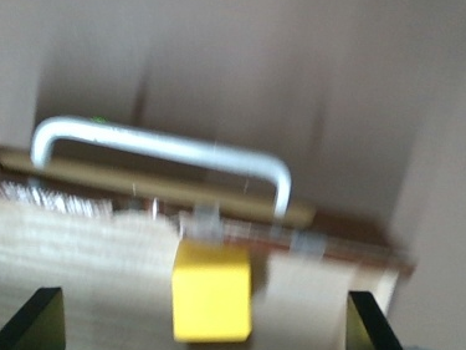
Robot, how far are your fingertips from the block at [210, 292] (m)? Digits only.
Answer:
0.159
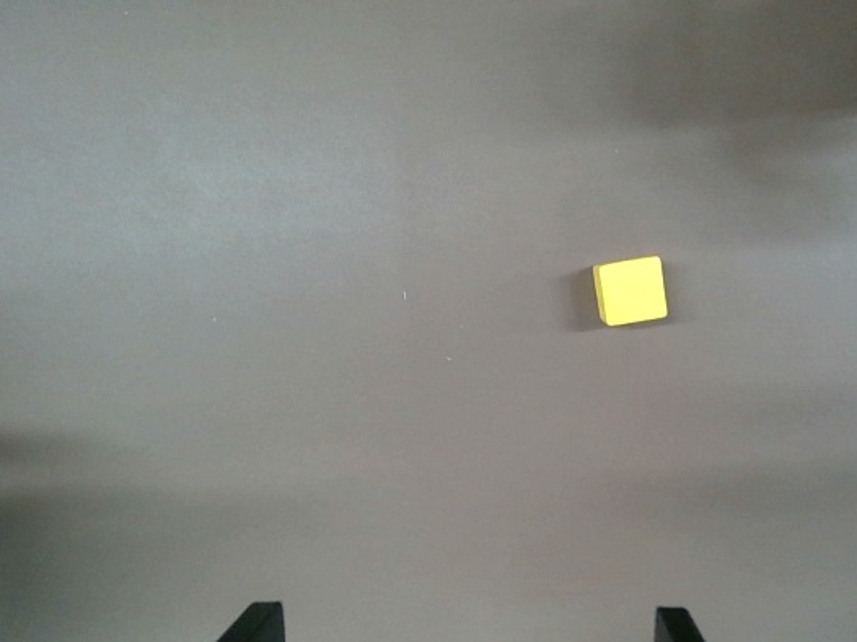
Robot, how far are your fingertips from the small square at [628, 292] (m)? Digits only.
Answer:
0.382
